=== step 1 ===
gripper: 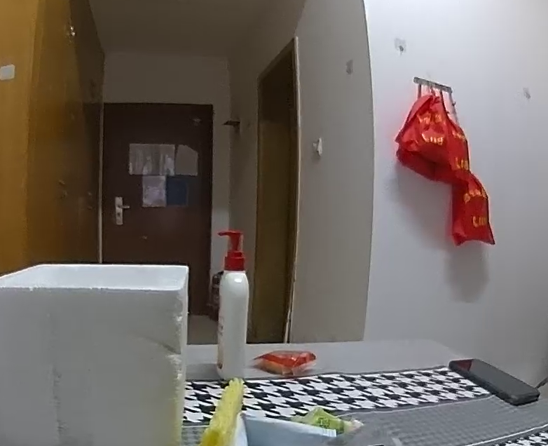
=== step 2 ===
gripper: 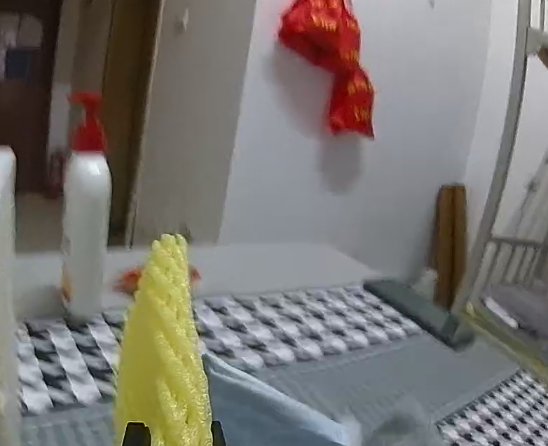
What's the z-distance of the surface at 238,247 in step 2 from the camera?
about 64 cm
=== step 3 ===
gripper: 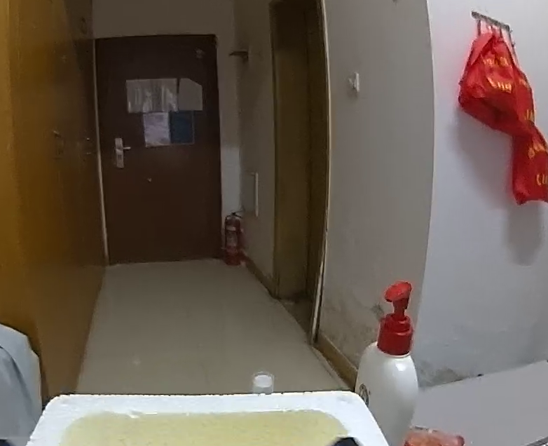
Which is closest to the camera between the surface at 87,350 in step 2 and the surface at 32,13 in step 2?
the surface at 87,350 in step 2
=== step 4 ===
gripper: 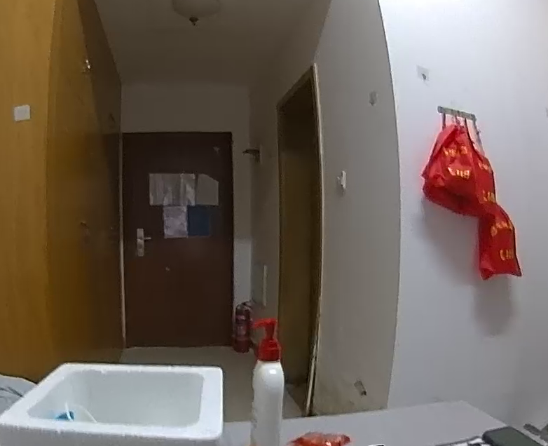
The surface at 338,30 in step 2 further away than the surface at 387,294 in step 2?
yes
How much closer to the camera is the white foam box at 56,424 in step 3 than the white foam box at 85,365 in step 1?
12 cm
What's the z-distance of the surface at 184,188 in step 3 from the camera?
about 377 cm
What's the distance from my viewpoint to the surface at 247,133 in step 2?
about 148 cm
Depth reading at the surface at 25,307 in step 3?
about 115 cm
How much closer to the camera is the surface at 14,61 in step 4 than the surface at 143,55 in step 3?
212 cm
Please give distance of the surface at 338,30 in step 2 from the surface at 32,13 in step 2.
about 294 cm
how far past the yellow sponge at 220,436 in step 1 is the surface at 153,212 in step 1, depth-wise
about 369 cm
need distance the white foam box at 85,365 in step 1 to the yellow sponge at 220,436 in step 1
about 12 cm
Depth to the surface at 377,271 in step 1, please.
about 165 cm
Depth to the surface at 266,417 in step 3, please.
about 22 cm
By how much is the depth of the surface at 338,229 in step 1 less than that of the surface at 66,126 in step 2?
155 cm
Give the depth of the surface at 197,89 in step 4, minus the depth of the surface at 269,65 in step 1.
122 cm
